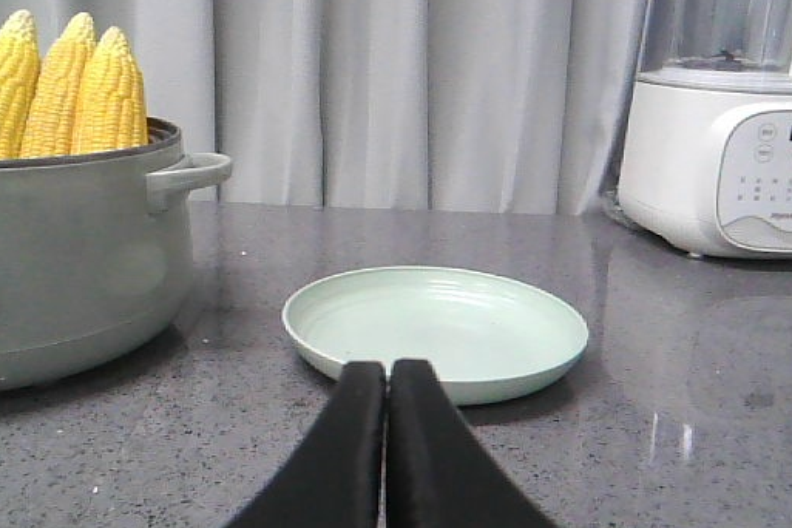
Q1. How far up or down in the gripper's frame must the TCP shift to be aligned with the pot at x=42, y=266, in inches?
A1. down 3.6 inches

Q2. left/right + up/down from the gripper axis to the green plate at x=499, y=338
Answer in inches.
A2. right 3.1 inches; down 7.4 inches

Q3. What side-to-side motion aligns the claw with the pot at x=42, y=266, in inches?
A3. left 6.9 inches

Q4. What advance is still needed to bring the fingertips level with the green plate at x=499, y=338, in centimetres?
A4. 35.5 centimetres

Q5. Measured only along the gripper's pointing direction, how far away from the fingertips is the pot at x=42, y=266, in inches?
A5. 10.4 inches

